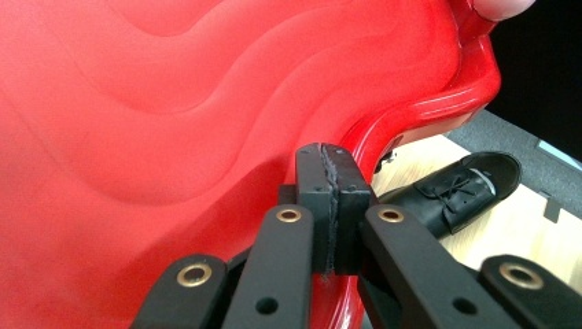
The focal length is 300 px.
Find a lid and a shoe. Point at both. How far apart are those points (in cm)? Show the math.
Lid: at (172, 137), depth ~ 11.9 cm
Shoe: at (467, 188), depth ~ 39.5 cm
Offset across the image ~ 28.5 cm
Depth offset = 39.5 - 11.9 = 27.6 cm
Total distance = sqrt(offset across the image**2 + depth offset**2) = sqrt(28.5**2 + 27.6**2) = 39.7 cm
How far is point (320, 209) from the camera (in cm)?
8.2
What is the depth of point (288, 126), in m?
0.139
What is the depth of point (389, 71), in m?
0.161
